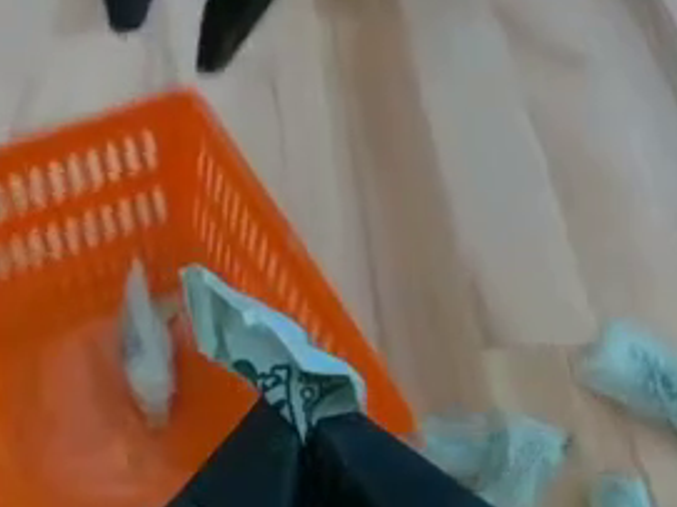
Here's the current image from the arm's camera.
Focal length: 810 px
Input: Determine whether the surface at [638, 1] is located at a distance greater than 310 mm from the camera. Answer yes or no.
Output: Yes
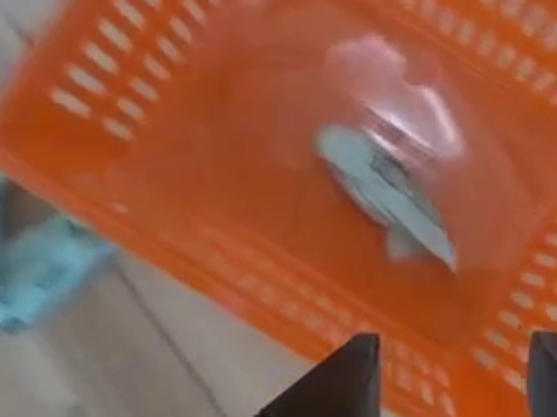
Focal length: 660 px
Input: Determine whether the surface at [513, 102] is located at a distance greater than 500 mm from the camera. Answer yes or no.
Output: No
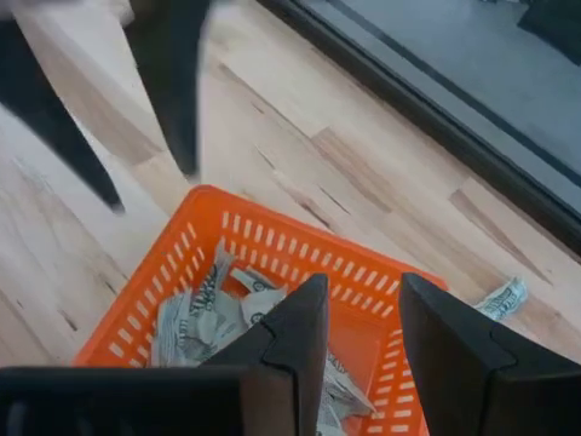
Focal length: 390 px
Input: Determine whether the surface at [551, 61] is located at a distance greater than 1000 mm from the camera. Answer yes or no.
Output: Yes
